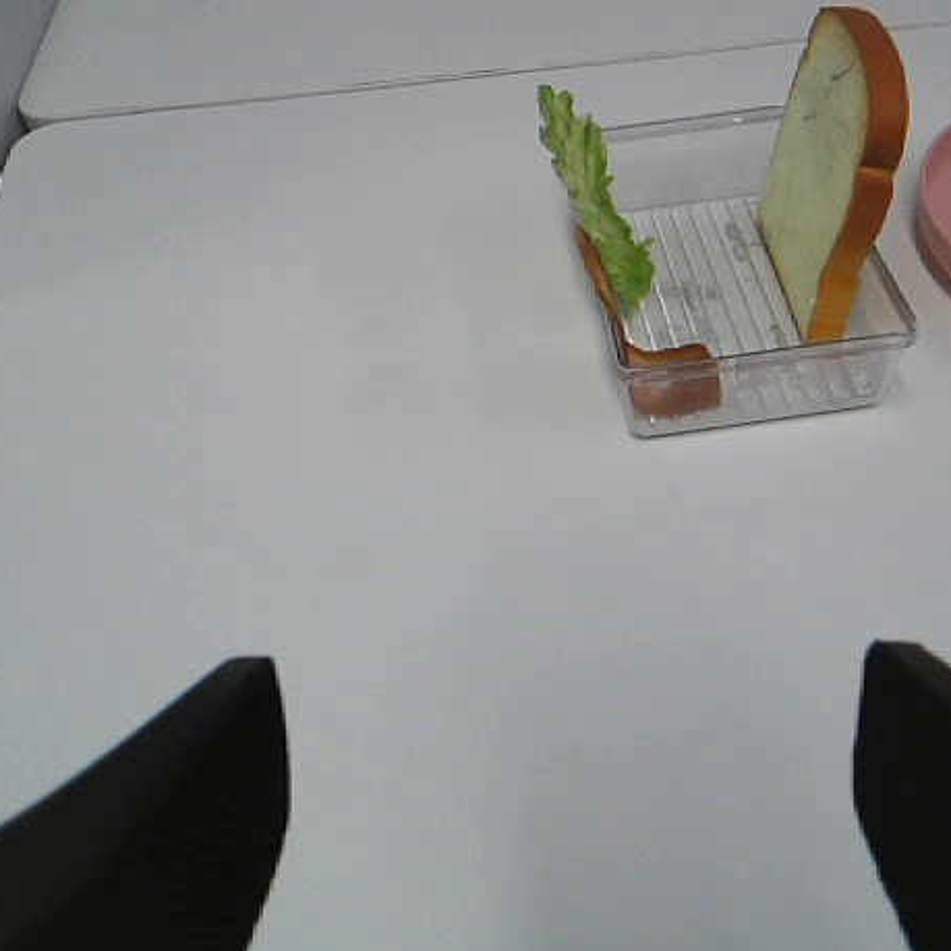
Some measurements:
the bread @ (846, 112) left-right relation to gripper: right
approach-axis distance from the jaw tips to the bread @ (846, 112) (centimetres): 36.6
